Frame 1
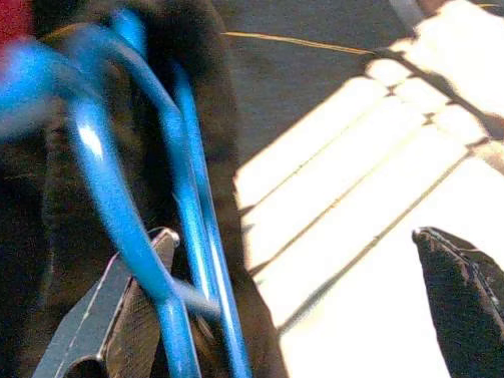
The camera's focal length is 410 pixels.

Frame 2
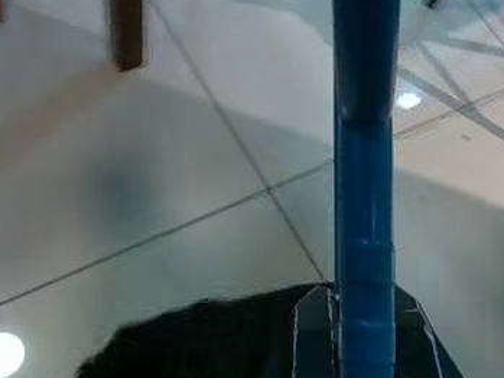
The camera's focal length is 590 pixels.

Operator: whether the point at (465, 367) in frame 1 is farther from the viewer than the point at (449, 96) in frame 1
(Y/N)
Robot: N
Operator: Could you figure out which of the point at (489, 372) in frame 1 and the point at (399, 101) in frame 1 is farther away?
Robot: the point at (399, 101) in frame 1
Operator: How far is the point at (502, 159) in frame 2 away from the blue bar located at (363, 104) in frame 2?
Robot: ~978 millimeters
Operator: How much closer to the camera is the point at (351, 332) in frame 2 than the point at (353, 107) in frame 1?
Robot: 968 millimeters
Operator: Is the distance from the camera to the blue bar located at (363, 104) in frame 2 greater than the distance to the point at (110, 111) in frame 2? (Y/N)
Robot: N
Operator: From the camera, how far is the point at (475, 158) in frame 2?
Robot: ~955 millimeters
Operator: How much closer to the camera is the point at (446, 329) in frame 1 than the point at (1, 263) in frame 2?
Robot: 734 millimeters
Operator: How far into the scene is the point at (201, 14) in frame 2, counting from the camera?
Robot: ~1022 millimeters
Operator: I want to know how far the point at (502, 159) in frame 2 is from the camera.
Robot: ~960 millimeters
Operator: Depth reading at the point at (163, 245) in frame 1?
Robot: ~103 millimeters
